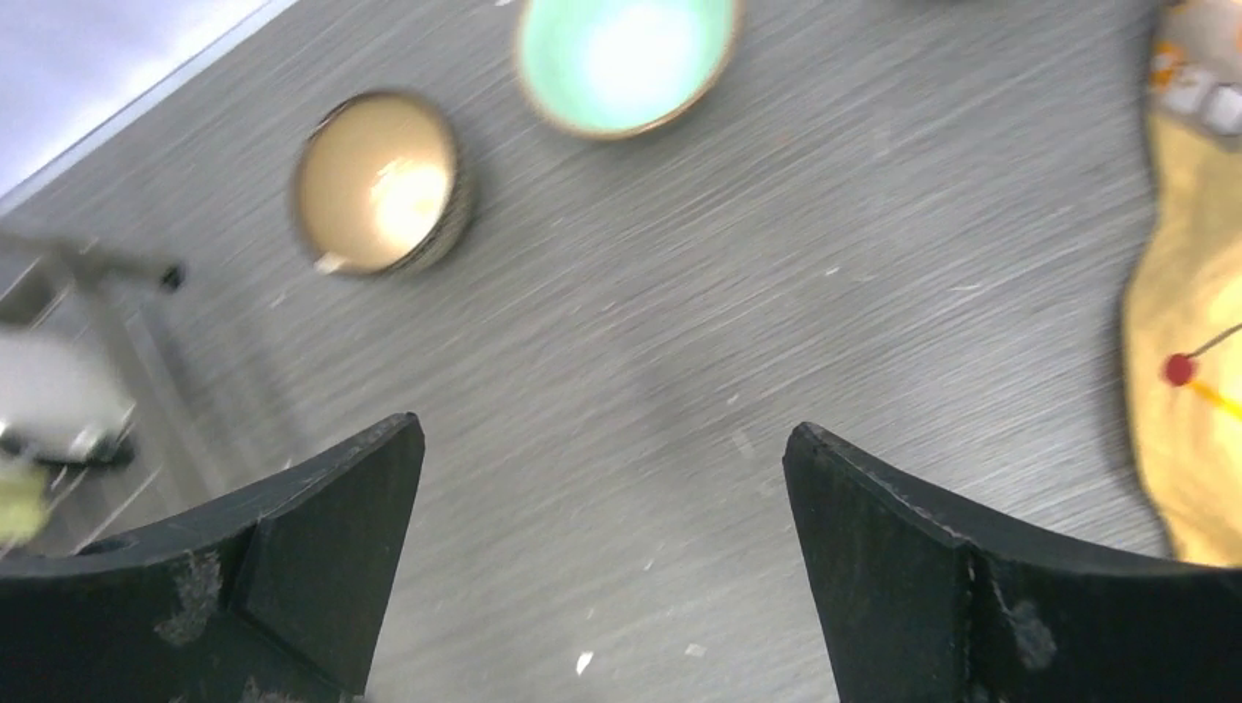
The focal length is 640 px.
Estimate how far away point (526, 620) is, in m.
0.368
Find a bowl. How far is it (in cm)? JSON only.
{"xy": [623, 59], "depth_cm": 35.1}
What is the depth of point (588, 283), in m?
0.380
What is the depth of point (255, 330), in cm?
45.0
